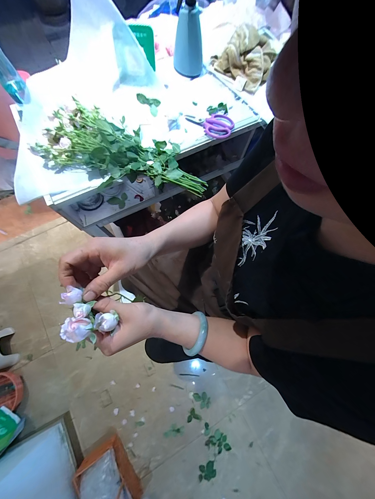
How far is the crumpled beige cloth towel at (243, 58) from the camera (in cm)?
63.7
